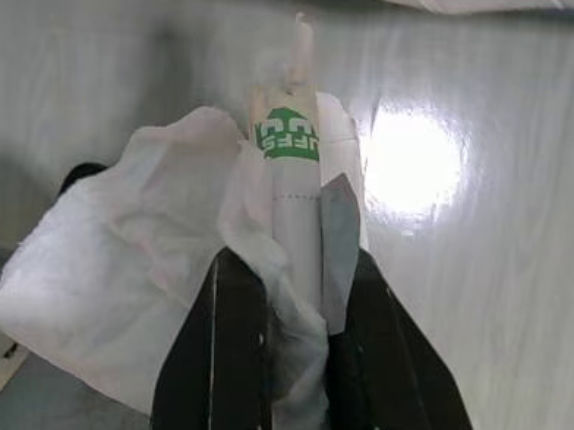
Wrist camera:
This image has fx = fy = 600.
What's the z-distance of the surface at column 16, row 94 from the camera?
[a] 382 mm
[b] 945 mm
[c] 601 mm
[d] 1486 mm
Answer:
[c] 601 mm
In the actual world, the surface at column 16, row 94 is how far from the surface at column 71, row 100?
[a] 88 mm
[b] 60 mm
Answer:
[b] 60 mm
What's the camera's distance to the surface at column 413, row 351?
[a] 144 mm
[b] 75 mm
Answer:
[b] 75 mm
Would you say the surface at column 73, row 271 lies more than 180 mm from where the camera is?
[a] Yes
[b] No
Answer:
[b] No
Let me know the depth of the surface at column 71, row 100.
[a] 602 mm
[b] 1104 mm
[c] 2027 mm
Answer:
[a] 602 mm
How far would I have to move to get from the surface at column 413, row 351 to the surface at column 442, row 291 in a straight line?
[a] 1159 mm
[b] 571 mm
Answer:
[b] 571 mm
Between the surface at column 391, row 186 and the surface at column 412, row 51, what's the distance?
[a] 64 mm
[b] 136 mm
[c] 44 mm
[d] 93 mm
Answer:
[b] 136 mm
